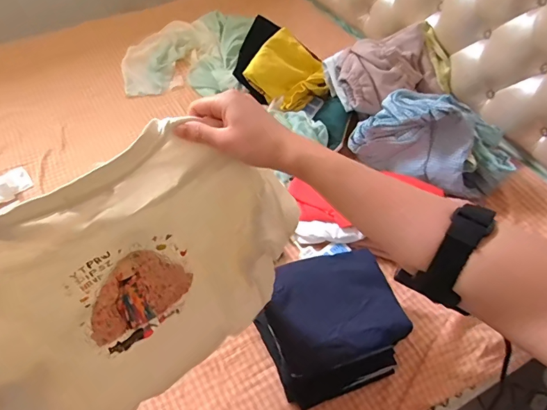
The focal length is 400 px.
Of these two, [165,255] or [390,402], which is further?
[390,402]

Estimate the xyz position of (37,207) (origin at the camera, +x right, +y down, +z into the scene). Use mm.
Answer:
(-197, 2, 322)

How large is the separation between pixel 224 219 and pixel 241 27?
1262 millimetres

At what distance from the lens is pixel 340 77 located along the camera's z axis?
3.935 ft

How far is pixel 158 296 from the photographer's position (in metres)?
0.497

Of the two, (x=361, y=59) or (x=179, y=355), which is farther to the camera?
(x=361, y=59)

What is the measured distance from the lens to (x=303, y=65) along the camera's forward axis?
130.6 centimetres

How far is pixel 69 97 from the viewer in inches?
54.95

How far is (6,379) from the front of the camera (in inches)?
14.43

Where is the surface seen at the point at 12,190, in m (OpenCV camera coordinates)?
(-0.737, -0.040, 1.082)

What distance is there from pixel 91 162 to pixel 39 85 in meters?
0.485

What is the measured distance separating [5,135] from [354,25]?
1263 millimetres

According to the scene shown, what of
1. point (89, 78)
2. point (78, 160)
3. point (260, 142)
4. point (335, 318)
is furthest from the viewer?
point (89, 78)

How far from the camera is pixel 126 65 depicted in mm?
1415

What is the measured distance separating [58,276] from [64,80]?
52.40 inches

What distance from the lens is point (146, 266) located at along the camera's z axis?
44.9 centimetres

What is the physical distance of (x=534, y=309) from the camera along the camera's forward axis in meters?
0.282

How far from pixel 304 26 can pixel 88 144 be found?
949 mm

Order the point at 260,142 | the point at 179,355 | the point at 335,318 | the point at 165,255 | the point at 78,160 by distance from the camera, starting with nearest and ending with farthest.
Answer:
the point at 260,142 < the point at 165,255 < the point at 179,355 < the point at 335,318 < the point at 78,160

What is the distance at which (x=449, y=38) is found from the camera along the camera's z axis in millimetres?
1261

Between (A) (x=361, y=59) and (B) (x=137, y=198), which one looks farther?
(A) (x=361, y=59)

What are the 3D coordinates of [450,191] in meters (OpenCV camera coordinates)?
(0.462, -0.035, 1.099)

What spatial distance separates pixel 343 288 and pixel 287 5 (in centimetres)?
125.4
